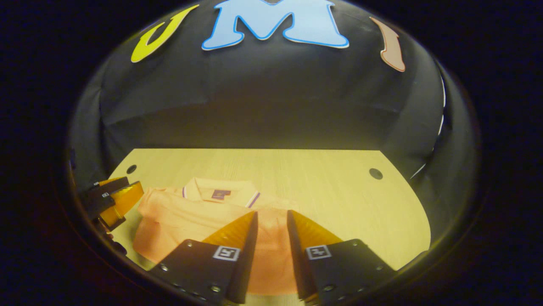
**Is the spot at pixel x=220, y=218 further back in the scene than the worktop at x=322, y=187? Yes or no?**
No.

